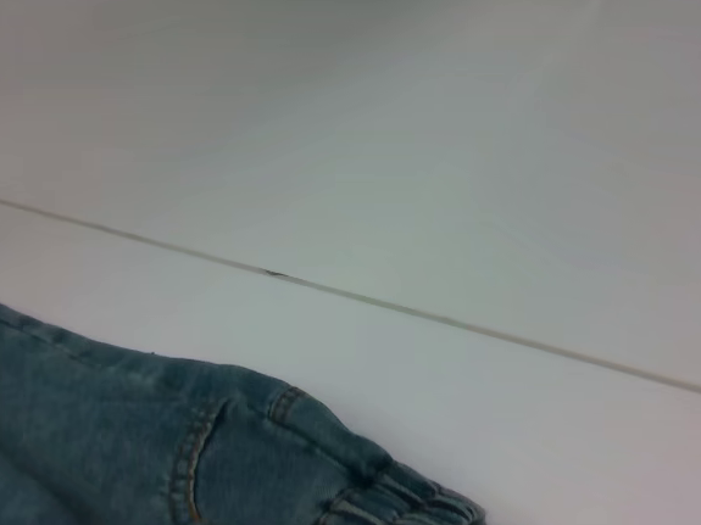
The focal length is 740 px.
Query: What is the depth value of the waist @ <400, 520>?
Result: 27.1 cm
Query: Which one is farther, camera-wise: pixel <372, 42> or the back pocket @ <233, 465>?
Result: pixel <372, 42>
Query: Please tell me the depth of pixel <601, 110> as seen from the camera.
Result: 62.2 cm
